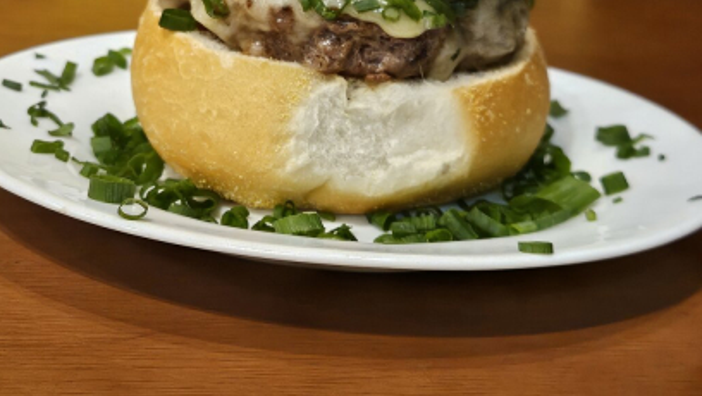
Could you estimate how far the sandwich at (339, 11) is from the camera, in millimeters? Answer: Looks like 444 mm.
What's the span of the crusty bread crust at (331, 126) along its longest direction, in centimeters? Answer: 10.0 cm or so.
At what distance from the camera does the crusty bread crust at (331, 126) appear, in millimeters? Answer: 446 mm, roughly.
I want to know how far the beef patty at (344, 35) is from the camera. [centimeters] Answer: Around 44.7 cm.
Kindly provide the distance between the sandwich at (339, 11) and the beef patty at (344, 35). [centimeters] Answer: I get 0.7 cm.
